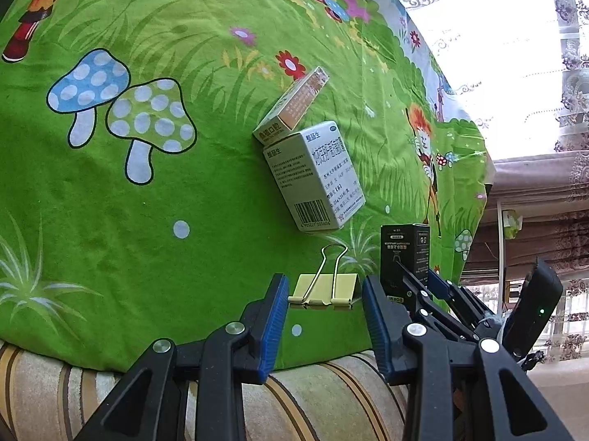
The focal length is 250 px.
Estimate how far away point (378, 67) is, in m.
0.35
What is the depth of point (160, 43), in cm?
11.3
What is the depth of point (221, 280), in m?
0.14
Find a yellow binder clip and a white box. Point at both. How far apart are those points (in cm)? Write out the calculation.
Yellow binder clip: pixel (320, 290), depth ≈ 12.2 cm
White box: pixel (311, 167), depth ≈ 15.5 cm
Gap in the image plane ≈ 6.8 cm
Depth gap = 15.5 − 12.2 = 3.3 cm
Straight-line distance = √(gap in the image plane² + depth gap²) = √(6.8² + 3.3²) = 7.6 cm
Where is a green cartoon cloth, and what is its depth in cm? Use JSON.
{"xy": [147, 220], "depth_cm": 11.0}
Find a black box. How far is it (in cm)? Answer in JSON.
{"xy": [406, 242], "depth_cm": 22.8}
